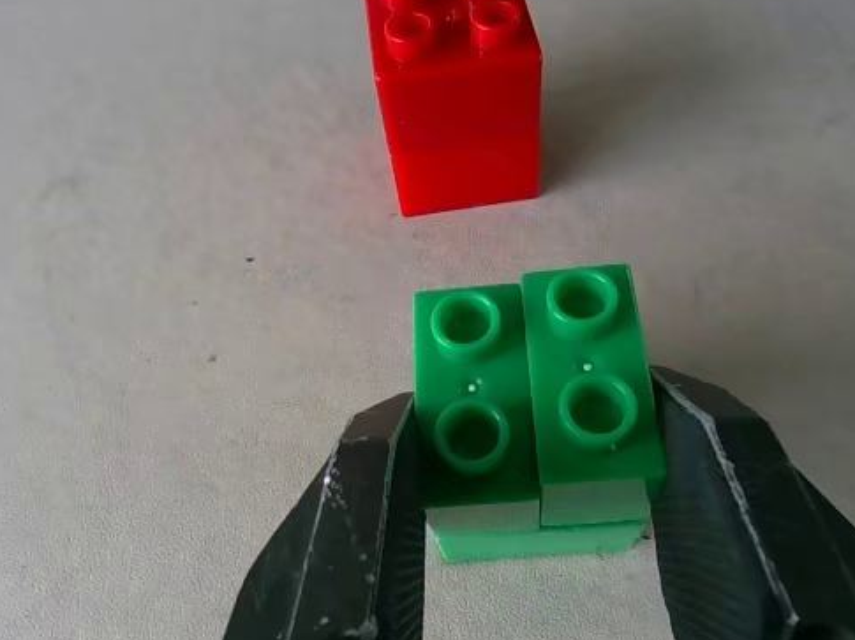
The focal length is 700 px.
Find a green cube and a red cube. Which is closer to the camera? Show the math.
Green cube: at (600, 455), depth ≈ 9.2 cm
Red cube: at (455, 46), depth ≈ 12.8 cm
Compare the depths: 9.2 < 12.8
Closer to the camera: green cube
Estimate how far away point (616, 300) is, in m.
0.096
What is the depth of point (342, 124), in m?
0.172
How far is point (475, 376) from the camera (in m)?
0.100
